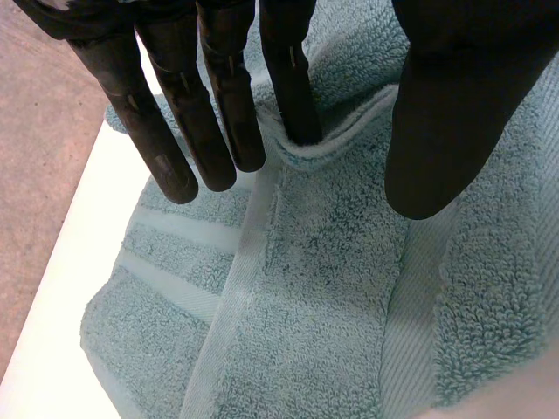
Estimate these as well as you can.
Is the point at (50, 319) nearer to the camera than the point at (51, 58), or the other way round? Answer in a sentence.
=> It looks like the point at (50, 319) is nearer.
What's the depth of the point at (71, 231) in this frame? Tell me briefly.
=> Maybe 0.470 m.
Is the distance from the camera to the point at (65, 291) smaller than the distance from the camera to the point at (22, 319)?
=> Yes.
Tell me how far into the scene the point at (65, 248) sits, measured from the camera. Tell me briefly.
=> 0.465 m, roughly.
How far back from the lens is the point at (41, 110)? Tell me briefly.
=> 0.495 m, roughly.
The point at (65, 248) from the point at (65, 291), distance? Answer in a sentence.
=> That's roughly 0.077 m.
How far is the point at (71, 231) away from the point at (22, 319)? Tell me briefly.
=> Approximately 0.146 m.
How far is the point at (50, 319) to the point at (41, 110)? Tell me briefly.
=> Around 0.299 m, point to point.
